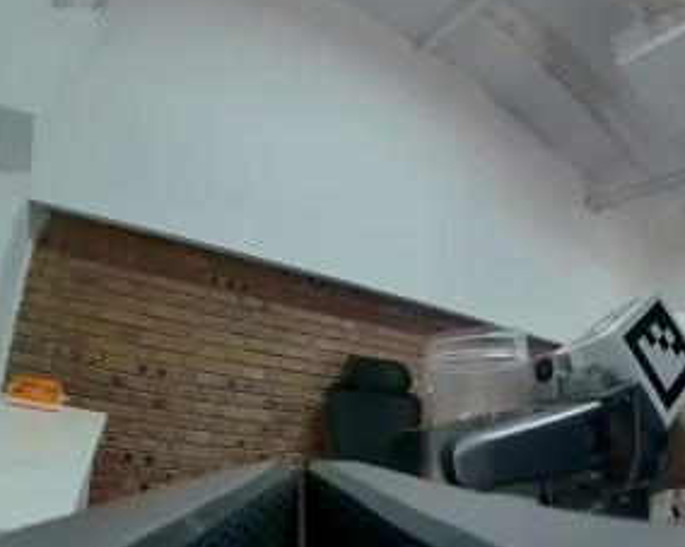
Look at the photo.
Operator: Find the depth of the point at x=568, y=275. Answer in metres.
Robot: Approximately 2.59m.
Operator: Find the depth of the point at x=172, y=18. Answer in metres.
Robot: It's about 1.33m away.
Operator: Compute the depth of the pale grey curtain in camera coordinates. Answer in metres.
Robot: I don't see a pale grey curtain.
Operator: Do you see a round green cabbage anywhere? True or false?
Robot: False
